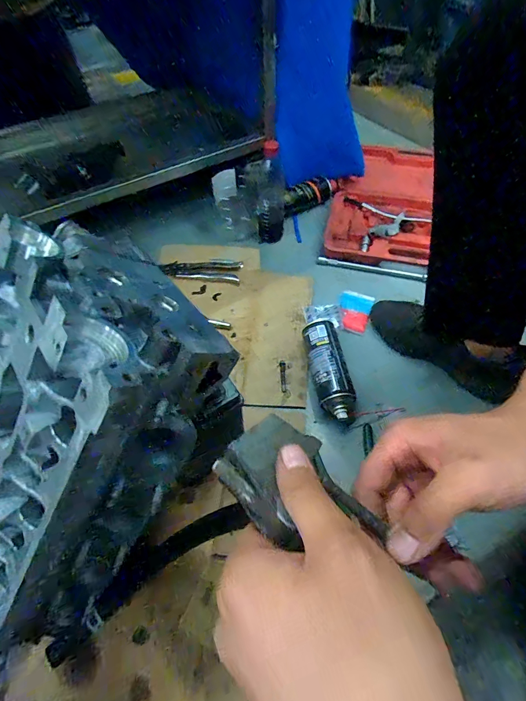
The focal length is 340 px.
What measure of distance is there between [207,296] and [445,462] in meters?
0.62

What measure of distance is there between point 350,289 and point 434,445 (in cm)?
58.8

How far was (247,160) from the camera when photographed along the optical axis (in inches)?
30.81

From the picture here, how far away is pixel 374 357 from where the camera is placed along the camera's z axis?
68.7 cm

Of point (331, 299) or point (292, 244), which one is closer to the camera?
point (331, 299)

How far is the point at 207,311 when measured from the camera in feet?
2.35

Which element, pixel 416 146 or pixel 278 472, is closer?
pixel 278 472

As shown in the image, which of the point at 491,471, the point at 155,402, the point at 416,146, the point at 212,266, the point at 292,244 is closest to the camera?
the point at 491,471

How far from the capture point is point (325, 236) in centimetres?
85.7

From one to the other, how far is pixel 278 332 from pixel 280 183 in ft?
1.35

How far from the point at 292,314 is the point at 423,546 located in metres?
0.57

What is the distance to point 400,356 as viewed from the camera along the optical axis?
67.0 centimetres

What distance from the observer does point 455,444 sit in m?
0.20

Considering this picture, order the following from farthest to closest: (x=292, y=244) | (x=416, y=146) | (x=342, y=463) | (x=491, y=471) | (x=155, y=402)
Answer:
1. (x=416, y=146)
2. (x=292, y=244)
3. (x=342, y=463)
4. (x=155, y=402)
5. (x=491, y=471)

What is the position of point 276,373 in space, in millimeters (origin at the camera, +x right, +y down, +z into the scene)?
(25, 44, 643)

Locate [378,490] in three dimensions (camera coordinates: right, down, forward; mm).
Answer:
(77, 94, 228)

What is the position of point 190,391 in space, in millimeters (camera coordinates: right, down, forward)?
(-57, 32, 269)

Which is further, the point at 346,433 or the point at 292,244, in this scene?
the point at 292,244

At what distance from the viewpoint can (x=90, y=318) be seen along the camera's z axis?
0.21 m

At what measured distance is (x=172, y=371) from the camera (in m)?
0.25

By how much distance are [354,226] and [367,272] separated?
151 millimetres

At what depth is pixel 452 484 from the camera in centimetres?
19.0

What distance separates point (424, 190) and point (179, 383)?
1.07 m
